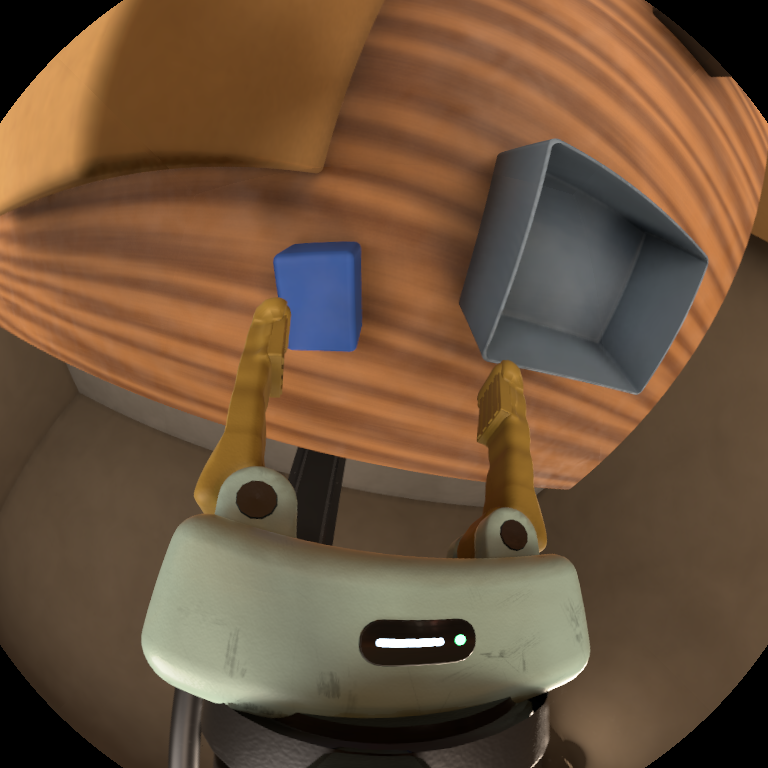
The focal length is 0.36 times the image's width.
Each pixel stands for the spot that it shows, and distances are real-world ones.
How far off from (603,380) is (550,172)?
0.16m

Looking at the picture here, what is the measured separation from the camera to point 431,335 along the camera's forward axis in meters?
0.24

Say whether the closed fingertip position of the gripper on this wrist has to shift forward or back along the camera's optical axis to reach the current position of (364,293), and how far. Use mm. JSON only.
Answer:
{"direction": "forward", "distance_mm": 80}

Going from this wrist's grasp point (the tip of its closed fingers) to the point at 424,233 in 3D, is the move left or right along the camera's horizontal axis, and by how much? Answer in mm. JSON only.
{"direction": "right", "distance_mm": 25}

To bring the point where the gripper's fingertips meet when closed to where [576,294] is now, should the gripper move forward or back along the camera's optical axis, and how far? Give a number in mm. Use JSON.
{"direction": "forward", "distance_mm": 60}

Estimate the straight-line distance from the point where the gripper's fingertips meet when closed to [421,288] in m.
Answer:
0.10

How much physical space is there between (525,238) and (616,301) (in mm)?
173

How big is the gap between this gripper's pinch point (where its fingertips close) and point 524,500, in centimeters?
8.9

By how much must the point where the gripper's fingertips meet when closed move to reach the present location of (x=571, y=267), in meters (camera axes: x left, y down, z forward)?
(-0.151, -0.081, 0.046)

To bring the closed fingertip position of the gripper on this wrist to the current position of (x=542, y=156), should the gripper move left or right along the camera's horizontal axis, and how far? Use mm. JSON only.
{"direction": "right", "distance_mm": 69}

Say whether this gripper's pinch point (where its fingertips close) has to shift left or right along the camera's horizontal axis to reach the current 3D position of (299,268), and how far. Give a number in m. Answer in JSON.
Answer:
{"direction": "left", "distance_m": 0.058}

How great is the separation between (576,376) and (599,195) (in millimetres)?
138

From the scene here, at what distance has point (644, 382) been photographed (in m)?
0.16

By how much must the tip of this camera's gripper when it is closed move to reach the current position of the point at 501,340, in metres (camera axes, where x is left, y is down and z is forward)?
(-0.075, -0.014, 0.042)

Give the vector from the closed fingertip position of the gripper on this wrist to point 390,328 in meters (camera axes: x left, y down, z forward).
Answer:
(-0.001, -0.031, 0.099)

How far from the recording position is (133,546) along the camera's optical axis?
37.57 inches

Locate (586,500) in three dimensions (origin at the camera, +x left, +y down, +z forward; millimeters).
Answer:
(-1277, 734, 1334)

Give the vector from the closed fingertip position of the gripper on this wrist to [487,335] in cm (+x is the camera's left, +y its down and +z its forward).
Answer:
(-5.3, -1.1, 1.3)

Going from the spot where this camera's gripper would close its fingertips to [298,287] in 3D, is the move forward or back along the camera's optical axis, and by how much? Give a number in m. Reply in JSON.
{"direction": "forward", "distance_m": 0.036}

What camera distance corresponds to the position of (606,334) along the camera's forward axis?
8.25 inches
